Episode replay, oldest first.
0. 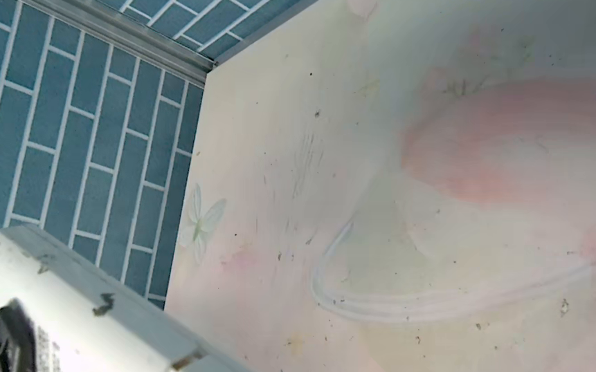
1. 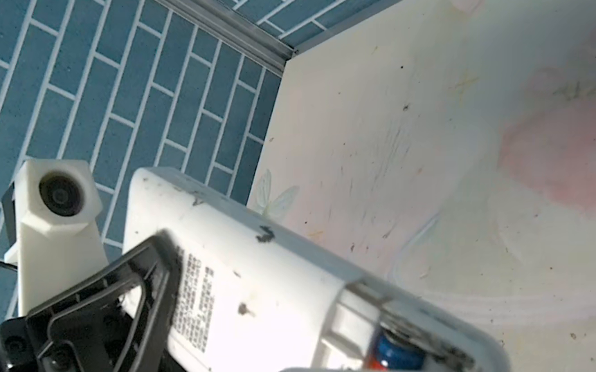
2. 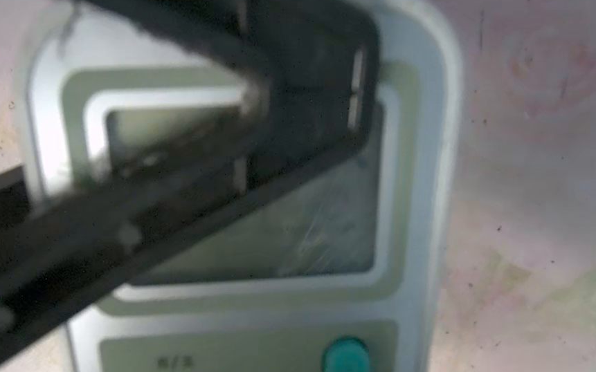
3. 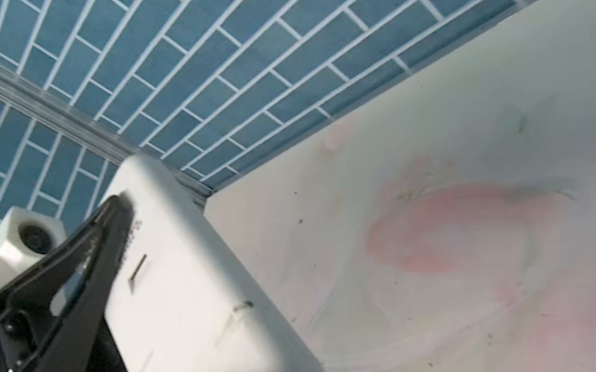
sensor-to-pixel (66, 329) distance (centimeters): 16.1
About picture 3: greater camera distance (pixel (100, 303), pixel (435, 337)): pixel (435, 337)
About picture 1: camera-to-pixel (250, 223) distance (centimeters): 12.8
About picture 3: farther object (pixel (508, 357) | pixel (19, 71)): pixel (19, 71)
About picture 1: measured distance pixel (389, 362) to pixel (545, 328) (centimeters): 25.0
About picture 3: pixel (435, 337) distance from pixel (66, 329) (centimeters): 28.6
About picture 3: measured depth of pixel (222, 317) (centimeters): 12.9
